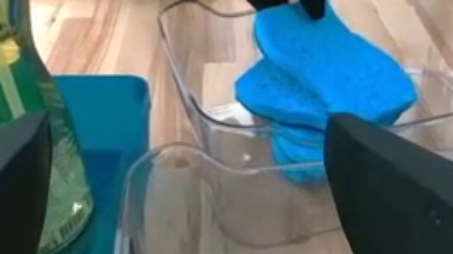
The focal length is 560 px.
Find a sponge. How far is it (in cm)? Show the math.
Position in the image: (344, 71)
Edges: (262, 10), (386, 124)
Size in the image = sqrt((386 - 262)**2 + (124 - 10)**2) = 168 px
True size ~ 11.6 cm
Distance from the camera = focal length * true size / size in the image = 560 * 11.6 / 168 = 38.7 cm
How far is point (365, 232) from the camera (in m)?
0.092
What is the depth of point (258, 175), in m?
0.416
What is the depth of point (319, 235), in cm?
36.3
